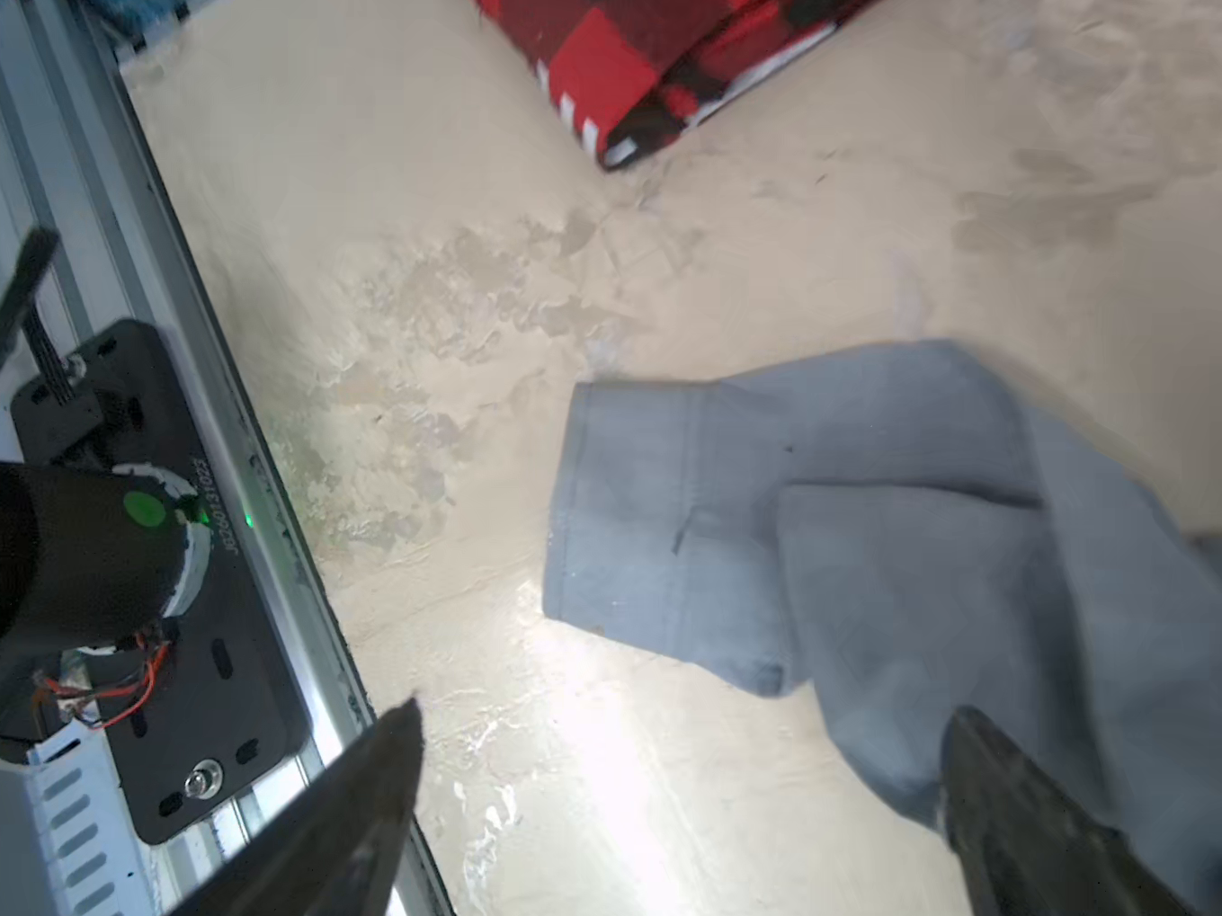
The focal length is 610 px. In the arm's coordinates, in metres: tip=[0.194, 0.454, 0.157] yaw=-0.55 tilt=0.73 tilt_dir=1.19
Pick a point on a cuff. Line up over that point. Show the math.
Cuff: pixel (640, 510)
Where the gripper would land: (725, 655)
Offset right in the picture ≈ -0.027 m
Offset up in the picture ≈ 0.047 m
Picture right, in the arm's axes = (cos(yaw), sin(yaw)) = (cos(-0.55), sin(-0.55)) = (0.853, -0.523)
Picture up, in the arm's axes = (-sin(yaw), cos(yaw)) = (0.523, 0.853)
Move = offset right · picture right + offset up · picture up = -0.027 · (0.853, -0.523) + 0.047 · (0.523, 0.853) = (0.002, 0.054) m
New position = tip + move = (0.194, 0.454) + (0.002, 0.054) = (0.196, 0.508) m
Length of the move = √(0.002² + 0.054²) = 0.054 m
Lined up to begin with (within 0.02 m)? 0.054 ≥ 0.02, so no
